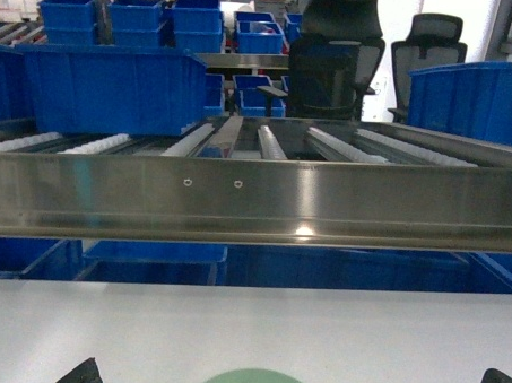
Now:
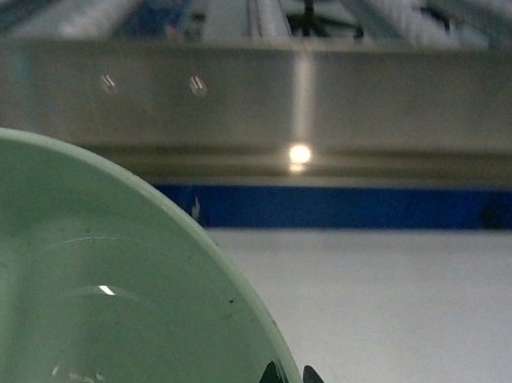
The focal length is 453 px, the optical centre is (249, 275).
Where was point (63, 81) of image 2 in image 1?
[160, 181]
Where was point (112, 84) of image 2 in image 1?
[189, 183]
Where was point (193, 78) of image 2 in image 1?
[237, 180]
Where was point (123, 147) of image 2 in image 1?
[190, 223]
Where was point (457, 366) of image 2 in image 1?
[424, 372]
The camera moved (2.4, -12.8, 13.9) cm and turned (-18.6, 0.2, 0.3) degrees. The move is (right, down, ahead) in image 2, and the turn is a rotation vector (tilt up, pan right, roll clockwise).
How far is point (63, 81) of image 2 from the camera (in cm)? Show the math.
Match in image 1: (160, 181)
Lens distortion: small
Corrected for the turn = (160, 181) rotated by (18.6, -0.2, -0.3) degrees = (145, 10)
Parallax in x = 145 - 63 = 82 px
Pixels from centre = 145 - 249 = -104 px
Depth = (focal length · move right - pixels from centre · move ahead) / parallax = (453 · 2.4 - (-104) · 13.9) / 82 = (1087.2 - (-1445.6)) / 82 = 2532.8 / 82 = 30.9 cm
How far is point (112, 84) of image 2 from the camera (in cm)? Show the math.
Match in image 1: (189, 183)
Lens distortion: small
Corrected for the turn = (189, 183) rotated by (18.6, -0.2, -0.3) degrees = (178, 13)
Parallax in y = 13 - 84 = -71 px
Pixels from centre = 13 - 275 = -262 px
Depth = (focal length · move down - pixels from centre · move ahead) / parallax = (453 · (-12.8) - (-262) · 13.9) / (-71) = (-5798.4 - (-3641.8)) / (-71) = -2156.6 / (-71) = 30.4 cm
